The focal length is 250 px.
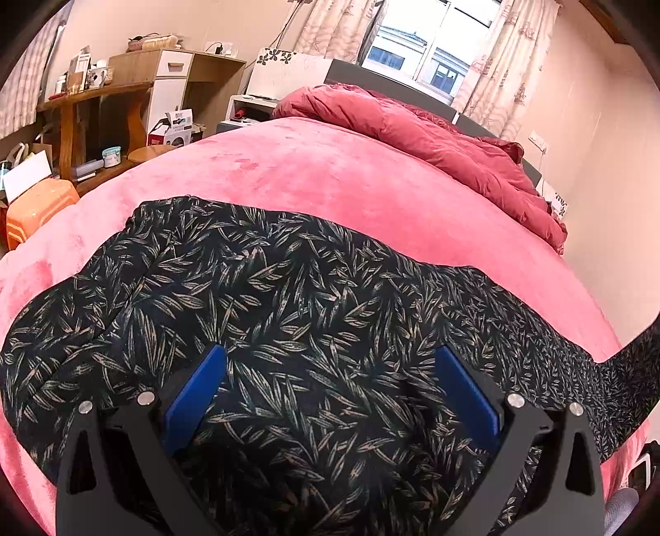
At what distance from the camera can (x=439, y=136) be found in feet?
3.21

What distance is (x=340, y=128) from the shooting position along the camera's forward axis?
81.7 centimetres

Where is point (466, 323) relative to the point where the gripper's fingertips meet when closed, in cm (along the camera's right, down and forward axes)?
(10.9, 0.1, 4.8)

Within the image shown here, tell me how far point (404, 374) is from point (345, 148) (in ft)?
1.71

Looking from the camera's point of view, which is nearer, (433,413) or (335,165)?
(433,413)

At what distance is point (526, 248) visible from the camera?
57.4 cm

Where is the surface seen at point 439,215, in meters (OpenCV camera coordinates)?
(0.182, -0.103, 0.383)

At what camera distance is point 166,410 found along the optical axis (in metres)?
0.06

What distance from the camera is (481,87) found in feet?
3.90

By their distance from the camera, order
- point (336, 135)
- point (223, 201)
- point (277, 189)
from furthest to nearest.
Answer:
point (336, 135) → point (277, 189) → point (223, 201)

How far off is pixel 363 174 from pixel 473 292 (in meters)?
0.28

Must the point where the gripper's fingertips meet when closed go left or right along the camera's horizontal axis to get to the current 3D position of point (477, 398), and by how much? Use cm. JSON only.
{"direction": "right", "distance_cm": 5.1}

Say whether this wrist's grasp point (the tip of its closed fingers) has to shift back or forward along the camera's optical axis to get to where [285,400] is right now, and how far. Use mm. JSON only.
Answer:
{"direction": "back", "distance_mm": 31}

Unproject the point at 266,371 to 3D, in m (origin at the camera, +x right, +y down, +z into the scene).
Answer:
(-0.028, 0.043, 0.108)

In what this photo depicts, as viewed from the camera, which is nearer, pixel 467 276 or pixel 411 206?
pixel 467 276

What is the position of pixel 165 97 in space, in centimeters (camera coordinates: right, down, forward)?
(-82.6, -90.8, 83.7)

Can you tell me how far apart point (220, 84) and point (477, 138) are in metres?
1.94

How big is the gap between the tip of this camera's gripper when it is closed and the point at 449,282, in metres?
0.13

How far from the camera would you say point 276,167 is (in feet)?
1.00

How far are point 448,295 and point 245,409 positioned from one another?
0.17 m

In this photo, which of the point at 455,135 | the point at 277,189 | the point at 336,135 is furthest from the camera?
the point at 455,135

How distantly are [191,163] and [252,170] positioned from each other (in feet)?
0.26

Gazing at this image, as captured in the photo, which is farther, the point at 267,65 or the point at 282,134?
the point at 267,65

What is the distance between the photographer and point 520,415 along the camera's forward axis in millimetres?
52

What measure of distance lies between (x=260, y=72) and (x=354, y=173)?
1655 mm

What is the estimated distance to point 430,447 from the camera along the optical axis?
0.322ft

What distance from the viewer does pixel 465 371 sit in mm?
83
